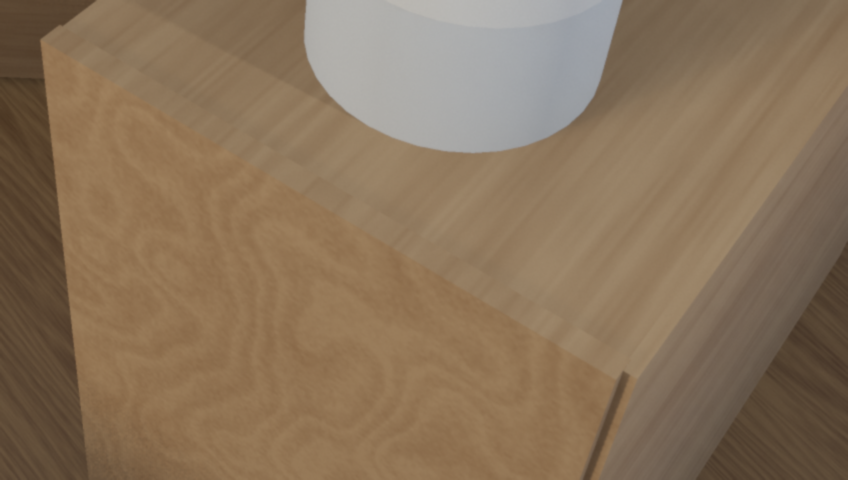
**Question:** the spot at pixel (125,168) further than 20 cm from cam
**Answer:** Yes.

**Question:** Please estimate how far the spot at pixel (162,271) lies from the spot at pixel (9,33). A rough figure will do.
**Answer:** 40 cm.

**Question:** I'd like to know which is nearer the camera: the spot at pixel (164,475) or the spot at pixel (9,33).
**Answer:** The spot at pixel (164,475).

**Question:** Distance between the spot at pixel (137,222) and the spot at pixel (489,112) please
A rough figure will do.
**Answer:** 10 cm.

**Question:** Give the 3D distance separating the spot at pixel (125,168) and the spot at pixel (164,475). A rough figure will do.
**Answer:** 14 cm.

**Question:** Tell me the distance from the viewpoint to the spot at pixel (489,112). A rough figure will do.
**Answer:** 35 cm.

